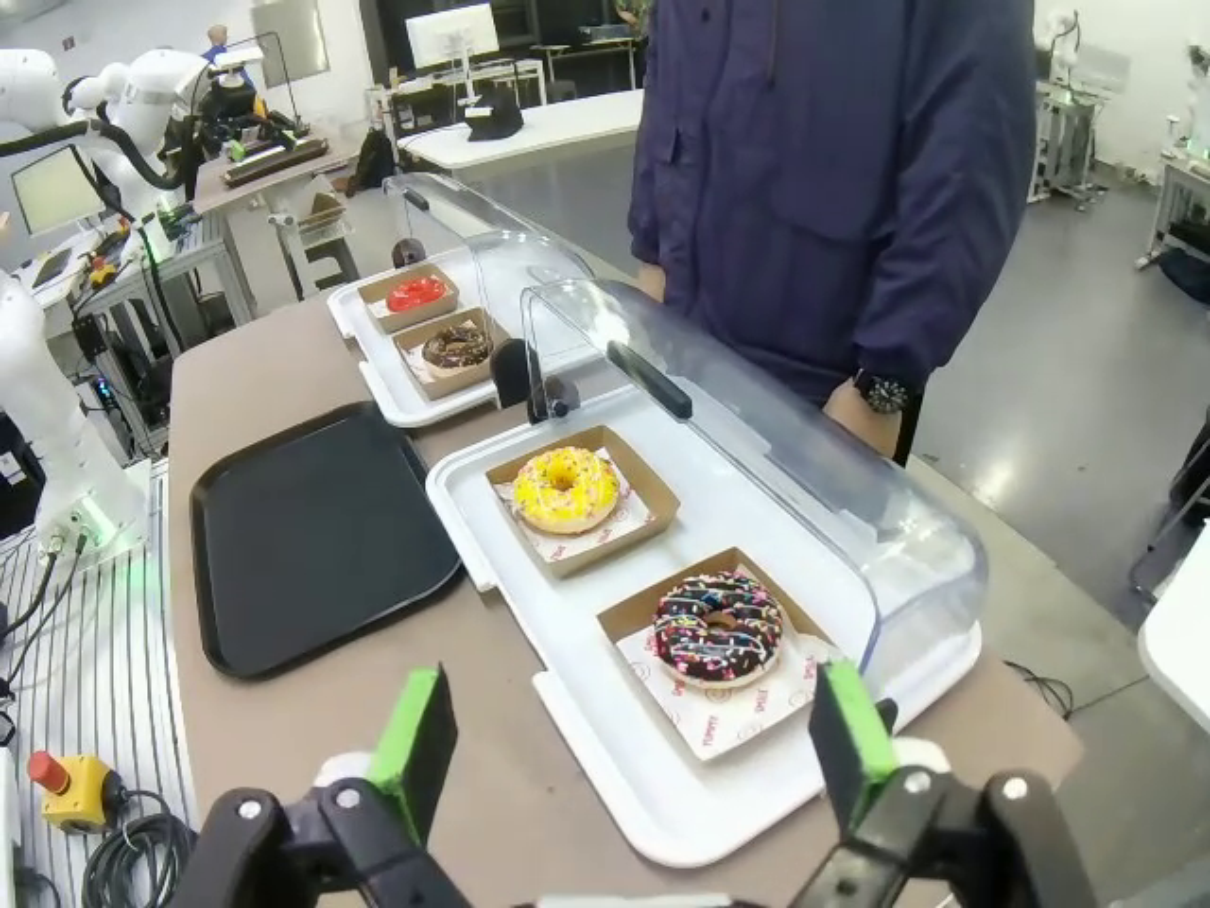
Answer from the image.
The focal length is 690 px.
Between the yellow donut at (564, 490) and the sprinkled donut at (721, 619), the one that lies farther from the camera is the yellow donut.
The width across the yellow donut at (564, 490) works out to 8.8 cm.
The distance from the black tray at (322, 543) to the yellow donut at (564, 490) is 24.5 cm.
